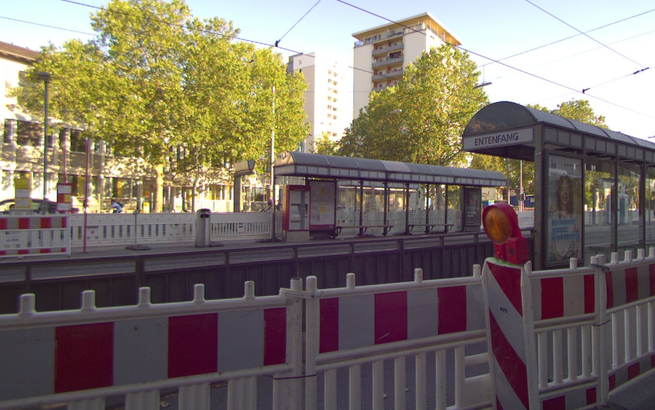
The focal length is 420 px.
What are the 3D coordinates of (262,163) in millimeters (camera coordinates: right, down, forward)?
(-7606, -4715, 50022)

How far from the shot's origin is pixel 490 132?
23.8ft

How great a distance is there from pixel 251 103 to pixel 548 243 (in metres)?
29.6

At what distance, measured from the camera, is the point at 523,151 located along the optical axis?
8.20 m

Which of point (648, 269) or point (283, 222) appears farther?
point (283, 222)

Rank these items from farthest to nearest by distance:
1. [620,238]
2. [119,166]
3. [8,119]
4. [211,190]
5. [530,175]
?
1. [211,190]
2. [119,166]
3. [8,119]
4. [530,175]
5. [620,238]

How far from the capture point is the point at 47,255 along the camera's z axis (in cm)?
322

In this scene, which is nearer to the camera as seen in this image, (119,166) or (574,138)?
(574,138)

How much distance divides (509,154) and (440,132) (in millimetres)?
41017

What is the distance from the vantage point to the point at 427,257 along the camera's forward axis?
5.28 metres

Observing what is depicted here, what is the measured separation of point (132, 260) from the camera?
10.5m

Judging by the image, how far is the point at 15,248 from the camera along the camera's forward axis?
1004cm

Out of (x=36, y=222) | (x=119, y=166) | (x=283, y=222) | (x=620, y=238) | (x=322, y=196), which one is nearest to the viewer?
(x=620, y=238)

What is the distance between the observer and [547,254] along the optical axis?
21.8ft

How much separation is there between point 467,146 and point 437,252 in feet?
10.3

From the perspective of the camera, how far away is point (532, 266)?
21.5ft

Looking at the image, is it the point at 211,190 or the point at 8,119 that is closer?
the point at 8,119

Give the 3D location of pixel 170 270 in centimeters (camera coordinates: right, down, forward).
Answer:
(-332, 133, 915)

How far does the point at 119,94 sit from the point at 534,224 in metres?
29.0

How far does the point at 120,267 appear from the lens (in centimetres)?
953

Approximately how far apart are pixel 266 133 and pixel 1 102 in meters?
19.9

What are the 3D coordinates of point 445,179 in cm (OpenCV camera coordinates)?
(517, -109, 1784)

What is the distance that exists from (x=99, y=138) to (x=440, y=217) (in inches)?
1285
